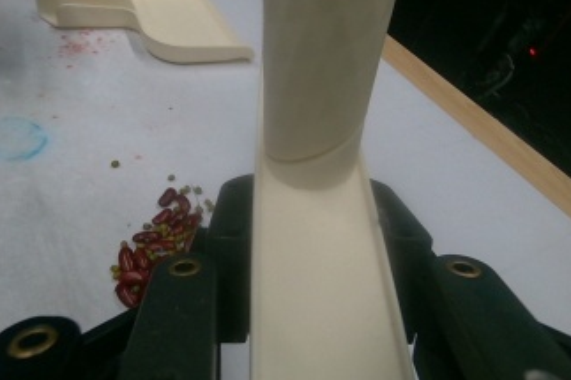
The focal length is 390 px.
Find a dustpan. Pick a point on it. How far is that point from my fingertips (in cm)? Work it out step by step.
Where the fingertips would meet: pixel (302, 218), depth ≈ 11.2 cm
Dustpan: pixel (168, 13), depth ≈ 42.1 cm
Forward = object depth - fingertip depth = 42.1 - 11.2 = 30.9 cm
Right of the fingertips ≈ -12.2 cm
Down from the fingertips ≈ -20.7 cm
Straight-line distance = sqrt(forward^2 + right^2 + down^2) = sqrt(30.9^2 + (-12.2)^2 + (-20.7)^2) = 39.1 cm
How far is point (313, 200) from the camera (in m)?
0.091
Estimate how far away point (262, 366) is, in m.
0.067
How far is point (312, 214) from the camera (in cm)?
8.8
